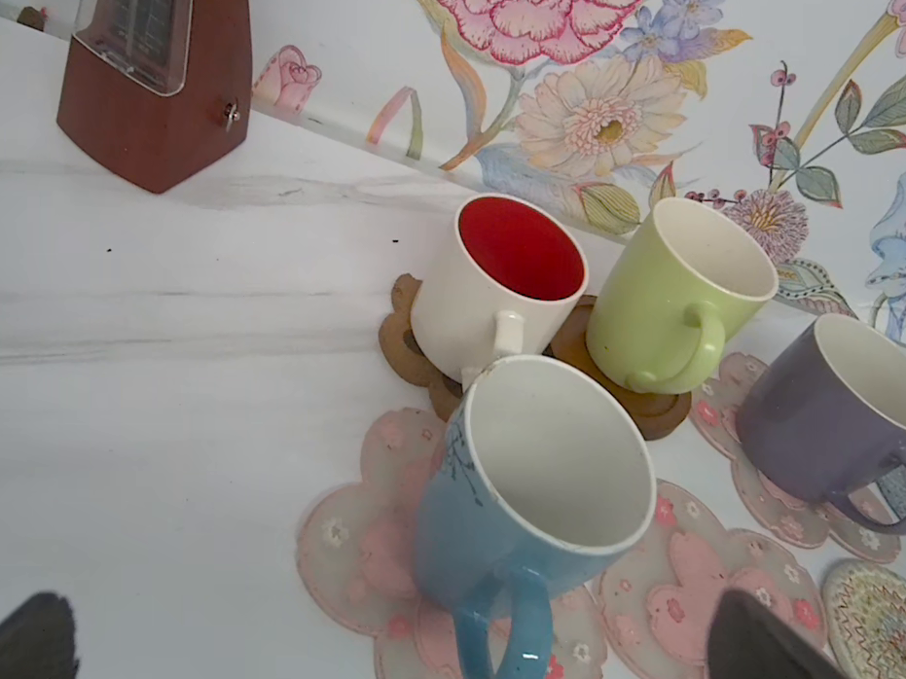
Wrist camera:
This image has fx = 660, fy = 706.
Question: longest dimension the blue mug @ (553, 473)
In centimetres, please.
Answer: My estimate is 11.2 cm.

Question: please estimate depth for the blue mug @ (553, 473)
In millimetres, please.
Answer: Roughly 296 mm.

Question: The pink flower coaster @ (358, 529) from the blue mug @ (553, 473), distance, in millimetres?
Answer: 98 mm or so.

